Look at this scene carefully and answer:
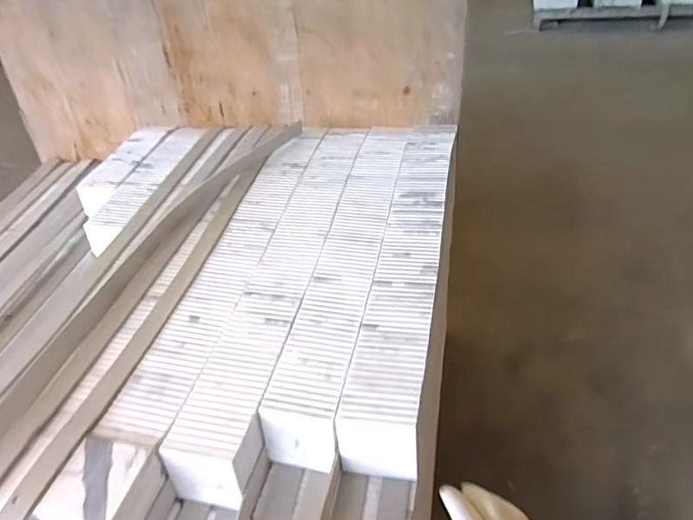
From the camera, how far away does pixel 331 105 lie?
1.250 m

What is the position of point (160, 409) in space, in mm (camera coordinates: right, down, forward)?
(-255, 205, 686)

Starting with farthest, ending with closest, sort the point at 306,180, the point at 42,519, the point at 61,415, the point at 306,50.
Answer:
the point at 306,50, the point at 306,180, the point at 61,415, the point at 42,519

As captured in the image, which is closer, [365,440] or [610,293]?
[365,440]

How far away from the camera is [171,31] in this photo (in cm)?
123.5

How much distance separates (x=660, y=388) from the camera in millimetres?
1530

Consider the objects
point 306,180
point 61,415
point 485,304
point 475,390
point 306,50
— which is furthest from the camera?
point 485,304

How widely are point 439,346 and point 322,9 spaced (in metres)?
0.919

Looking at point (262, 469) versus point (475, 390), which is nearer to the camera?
point (262, 469)

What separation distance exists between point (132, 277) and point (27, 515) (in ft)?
1.324

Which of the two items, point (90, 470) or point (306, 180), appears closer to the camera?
point (90, 470)

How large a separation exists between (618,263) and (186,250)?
4.931 feet

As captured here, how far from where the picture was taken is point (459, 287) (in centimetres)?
210.4

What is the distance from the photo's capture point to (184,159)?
1233 mm

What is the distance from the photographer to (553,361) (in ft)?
5.879

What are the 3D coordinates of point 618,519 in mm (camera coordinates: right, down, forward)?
(696, 665, 1284)

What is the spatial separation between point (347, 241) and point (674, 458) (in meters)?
1.235

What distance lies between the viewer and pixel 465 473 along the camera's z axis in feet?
4.678

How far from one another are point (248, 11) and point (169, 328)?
798 mm

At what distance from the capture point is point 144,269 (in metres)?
0.906

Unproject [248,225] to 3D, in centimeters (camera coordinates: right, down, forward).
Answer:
(-19.4, -6.8, 98.9)

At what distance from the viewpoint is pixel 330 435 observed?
2.147 ft

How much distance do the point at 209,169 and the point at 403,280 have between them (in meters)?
0.597
